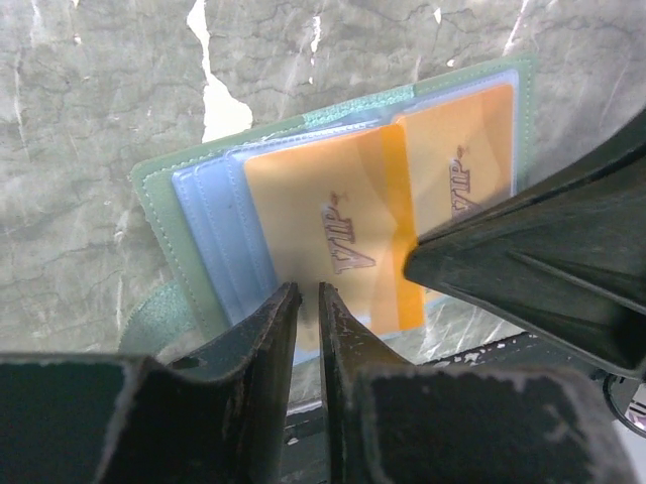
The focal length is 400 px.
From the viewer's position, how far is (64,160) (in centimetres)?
11.4

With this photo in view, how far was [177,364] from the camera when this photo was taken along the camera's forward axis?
7.3cm

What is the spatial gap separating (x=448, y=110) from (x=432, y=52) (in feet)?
0.076

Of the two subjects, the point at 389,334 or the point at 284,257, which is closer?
the point at 284,257

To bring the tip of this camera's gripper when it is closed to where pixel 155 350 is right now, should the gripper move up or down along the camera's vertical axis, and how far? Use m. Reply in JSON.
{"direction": "down", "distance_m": 0.021}

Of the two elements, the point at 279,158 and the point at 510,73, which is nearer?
the point at 279,158

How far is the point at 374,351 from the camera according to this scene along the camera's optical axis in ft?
0.276

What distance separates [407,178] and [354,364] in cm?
9.5

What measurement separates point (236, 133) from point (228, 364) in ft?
0.270

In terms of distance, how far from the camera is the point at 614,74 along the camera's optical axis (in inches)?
7.39

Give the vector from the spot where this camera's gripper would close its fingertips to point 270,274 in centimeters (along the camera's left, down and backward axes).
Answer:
(2.1, -0.7, -0.1)

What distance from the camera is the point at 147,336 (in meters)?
0.144

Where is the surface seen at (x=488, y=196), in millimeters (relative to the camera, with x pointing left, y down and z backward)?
(-77, -22, -182)

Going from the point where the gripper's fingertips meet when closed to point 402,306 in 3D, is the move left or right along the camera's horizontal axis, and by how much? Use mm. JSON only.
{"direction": "right", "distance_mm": 34}

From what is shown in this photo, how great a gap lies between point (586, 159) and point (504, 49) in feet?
0.192

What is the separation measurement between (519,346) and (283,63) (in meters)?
0.212

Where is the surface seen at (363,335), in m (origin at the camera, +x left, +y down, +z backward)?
(-0.010, 0.022, -0.094)

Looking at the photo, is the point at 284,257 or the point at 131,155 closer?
the point at 131,155

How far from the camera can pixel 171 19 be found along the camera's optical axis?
112 millimetres

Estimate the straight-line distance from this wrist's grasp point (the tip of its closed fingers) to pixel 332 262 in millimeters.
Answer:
13

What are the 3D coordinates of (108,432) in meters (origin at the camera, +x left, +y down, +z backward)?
(0.017, 0.015, -0.030)

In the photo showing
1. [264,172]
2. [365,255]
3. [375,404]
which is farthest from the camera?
[365,255]

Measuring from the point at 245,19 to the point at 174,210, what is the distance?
6.4 cm

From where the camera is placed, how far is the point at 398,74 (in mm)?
145

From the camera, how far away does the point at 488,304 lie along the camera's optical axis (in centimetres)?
14.3

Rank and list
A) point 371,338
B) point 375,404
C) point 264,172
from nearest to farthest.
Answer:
point 375,404 → point 371,338 → point 264,172

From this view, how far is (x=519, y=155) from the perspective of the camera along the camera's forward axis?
0.600ft
